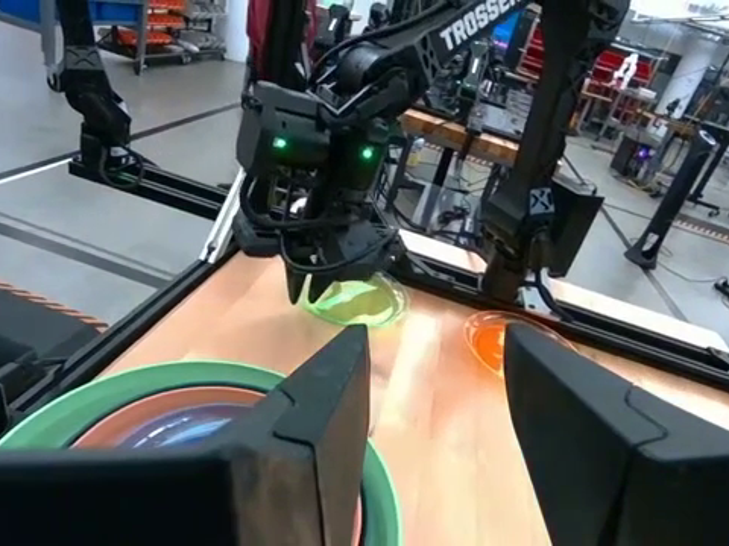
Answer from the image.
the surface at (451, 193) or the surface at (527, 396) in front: The surface at (527, 396).
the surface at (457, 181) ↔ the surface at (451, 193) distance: 0.1 meters.
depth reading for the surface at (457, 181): 3.0 meters.
